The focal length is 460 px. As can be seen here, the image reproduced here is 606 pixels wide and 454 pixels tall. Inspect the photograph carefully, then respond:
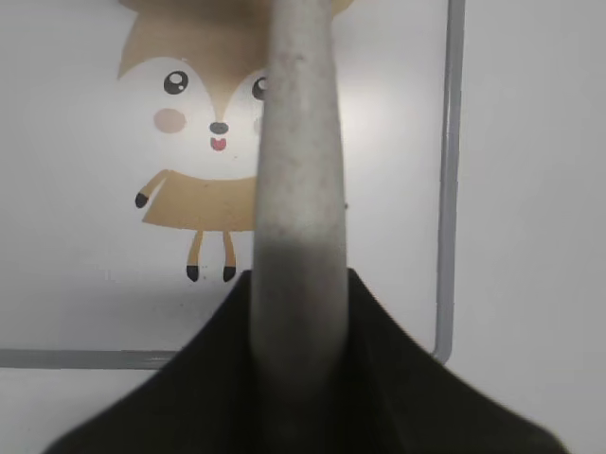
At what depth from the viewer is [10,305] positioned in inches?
8.01

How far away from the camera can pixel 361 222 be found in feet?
0.70

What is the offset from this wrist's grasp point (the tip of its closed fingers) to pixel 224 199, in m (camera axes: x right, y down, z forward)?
(-0.035, -0.030, 0.088)

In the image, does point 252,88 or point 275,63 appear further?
point 252,88

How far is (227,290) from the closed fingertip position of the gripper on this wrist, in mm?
95

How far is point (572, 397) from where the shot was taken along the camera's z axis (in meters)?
0.23

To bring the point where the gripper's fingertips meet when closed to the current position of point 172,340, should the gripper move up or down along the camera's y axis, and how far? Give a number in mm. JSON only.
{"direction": "down", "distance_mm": 33}

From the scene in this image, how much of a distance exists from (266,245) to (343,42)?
0.508ft

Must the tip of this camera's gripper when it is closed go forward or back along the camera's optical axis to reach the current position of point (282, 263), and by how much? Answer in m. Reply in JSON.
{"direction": "back", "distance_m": 0.038}

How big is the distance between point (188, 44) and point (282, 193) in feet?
0.49

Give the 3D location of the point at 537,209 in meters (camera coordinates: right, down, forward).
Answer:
(0.111, 0.000, 0.223)

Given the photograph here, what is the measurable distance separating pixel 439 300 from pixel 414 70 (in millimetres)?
107

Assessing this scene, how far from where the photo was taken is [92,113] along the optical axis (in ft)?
0.68

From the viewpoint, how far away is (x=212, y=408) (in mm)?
65

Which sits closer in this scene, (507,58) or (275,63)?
(275,63)

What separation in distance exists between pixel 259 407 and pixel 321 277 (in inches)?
1.06

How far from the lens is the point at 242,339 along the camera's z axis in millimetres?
85

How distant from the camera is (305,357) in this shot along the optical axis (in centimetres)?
8.3

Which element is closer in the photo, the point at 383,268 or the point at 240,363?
the point at 240,363

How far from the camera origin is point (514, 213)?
0.22 metres

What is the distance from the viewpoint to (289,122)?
0.279 ft

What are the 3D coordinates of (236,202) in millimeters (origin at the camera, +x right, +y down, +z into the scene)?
(-31, -3, 209)

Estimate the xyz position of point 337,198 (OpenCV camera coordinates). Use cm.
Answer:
(0.6, -0.2, 8.7)

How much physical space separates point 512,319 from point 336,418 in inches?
6.53

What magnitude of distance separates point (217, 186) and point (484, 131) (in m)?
0.13
